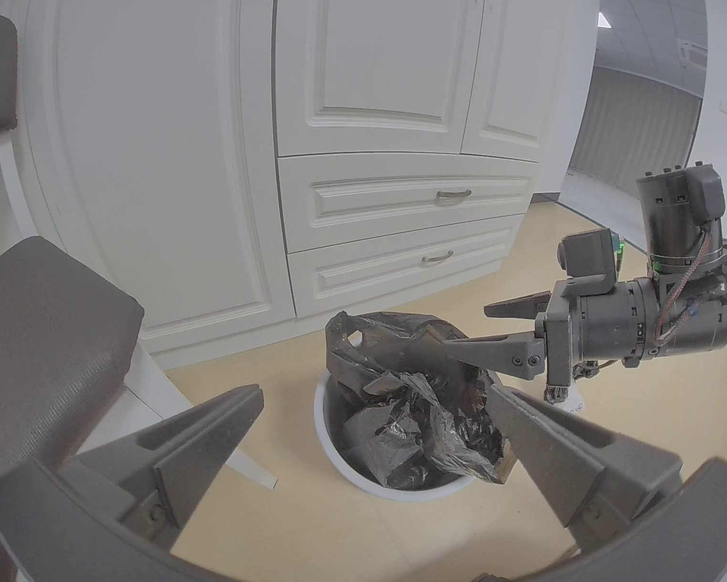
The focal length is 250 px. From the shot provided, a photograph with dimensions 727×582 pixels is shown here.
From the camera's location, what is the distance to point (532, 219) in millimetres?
1395

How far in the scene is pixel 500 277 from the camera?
2.913 ft

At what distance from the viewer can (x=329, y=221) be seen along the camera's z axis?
46.3 cm

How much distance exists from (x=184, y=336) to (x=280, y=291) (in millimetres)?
235

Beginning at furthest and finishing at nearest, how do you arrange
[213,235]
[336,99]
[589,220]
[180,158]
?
[589,220] > [213,235] > [336,99] > [180,158]

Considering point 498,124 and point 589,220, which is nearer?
point 498,124

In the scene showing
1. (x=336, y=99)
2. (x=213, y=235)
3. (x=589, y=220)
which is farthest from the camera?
(x=589, y=220)

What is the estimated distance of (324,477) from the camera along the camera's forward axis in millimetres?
398

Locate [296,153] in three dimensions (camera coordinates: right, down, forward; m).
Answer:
(-0.109, -0.218, 0.354)

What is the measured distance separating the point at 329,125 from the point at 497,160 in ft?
1.497

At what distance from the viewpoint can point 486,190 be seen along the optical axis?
0.590 m

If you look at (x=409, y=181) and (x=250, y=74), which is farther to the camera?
(x=409, y=181)

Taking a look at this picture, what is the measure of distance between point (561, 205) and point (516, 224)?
171.7 cm

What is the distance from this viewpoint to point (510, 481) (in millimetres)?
377

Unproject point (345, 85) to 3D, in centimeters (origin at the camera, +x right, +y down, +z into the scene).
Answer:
(-3.1, -32.0, 31.3)

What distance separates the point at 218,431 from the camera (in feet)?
0.224

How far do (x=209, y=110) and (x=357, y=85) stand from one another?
0.751ft

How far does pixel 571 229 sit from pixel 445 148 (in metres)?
1.568

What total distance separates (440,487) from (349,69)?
56.0cm

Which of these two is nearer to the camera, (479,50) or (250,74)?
(250,74)

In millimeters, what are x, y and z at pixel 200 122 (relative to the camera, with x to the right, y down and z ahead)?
(-232, -229, 265)

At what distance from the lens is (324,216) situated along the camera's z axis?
1.478 feet

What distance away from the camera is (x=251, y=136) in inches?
12.20
